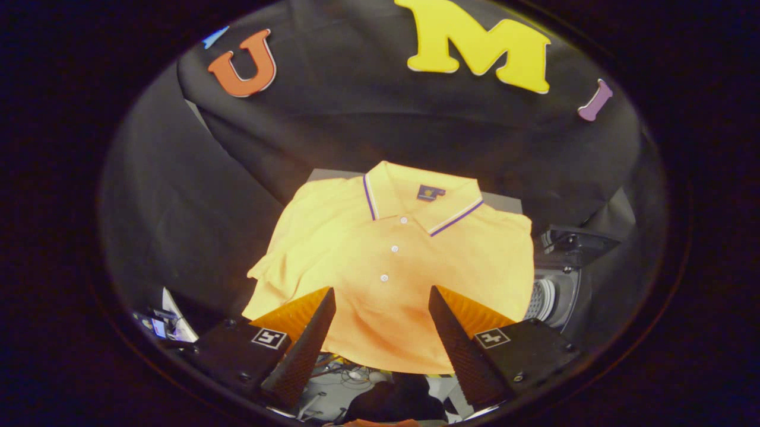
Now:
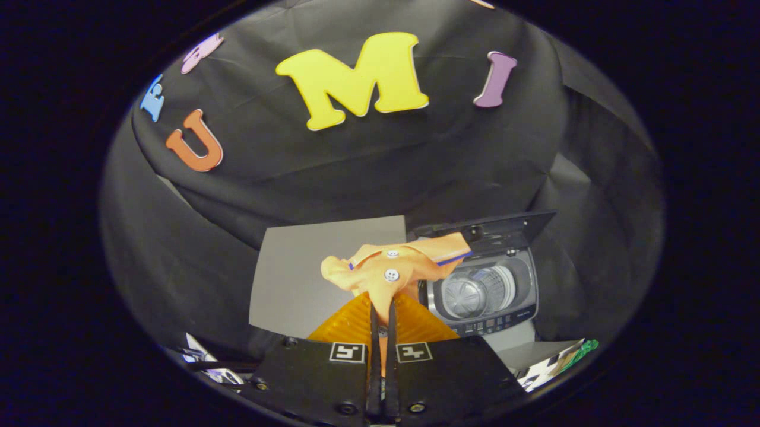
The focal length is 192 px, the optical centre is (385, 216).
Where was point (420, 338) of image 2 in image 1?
on the gripper
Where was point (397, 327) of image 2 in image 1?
on the gripper
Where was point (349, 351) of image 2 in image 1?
on the gripper
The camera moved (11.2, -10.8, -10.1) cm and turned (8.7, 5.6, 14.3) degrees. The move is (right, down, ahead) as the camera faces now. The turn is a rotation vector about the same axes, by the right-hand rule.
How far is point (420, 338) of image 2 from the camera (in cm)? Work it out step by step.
Match in image 1: it moves with the camera, so can't triangulate
Depth by eye ≈ 7.8 cm
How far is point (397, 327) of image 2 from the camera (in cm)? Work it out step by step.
Match in image 1: it moves with the camera, so can't triangulate
Depth by eye ≈ 9.2 cm
